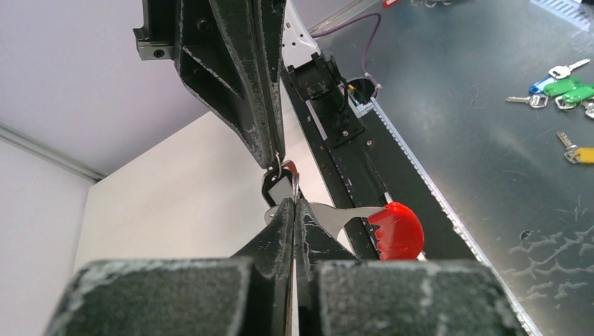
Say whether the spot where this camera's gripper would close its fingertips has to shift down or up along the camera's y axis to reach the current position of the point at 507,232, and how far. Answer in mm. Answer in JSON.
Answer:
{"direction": "down", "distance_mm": 68}

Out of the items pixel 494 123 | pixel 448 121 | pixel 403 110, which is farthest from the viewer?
pixel 403 110

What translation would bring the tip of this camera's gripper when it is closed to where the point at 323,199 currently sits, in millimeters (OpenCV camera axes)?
(47, 38, 411)

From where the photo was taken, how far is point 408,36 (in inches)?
25.83

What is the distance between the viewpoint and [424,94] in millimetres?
565

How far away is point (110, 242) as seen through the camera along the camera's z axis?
2.542ft

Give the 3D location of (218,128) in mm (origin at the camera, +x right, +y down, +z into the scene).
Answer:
(-213, -109, 805)

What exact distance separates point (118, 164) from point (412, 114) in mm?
921

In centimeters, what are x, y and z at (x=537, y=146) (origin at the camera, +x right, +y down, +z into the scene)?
(35.0, -3.3, 43.6)

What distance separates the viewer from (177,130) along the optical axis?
3.133ft

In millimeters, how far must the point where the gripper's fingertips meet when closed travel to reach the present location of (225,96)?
77

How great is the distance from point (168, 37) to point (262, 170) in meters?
0.495

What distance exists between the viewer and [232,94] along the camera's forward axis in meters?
0.168

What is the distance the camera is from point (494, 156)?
457 millimetres

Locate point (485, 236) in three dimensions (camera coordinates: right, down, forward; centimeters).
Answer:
(25.7, 9.3, 41.0)

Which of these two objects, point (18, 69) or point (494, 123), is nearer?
point (494, 123)

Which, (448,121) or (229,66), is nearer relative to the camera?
(229,66)

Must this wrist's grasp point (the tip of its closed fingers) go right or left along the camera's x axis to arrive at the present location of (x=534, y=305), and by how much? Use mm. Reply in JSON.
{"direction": "right", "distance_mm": 282}

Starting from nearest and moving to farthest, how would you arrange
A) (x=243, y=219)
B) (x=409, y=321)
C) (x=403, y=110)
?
1. (x=409, y=321)
2. (x=403, y=110)
3. (x=243, y=219)

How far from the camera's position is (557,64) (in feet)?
1.585

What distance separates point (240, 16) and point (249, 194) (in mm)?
531

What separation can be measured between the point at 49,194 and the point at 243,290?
1.060 metres

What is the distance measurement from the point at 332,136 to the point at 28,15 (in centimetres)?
69.6

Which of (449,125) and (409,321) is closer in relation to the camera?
(409,321)

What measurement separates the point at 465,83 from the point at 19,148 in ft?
3.645

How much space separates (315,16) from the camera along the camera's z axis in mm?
804

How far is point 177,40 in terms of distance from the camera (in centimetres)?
16.3
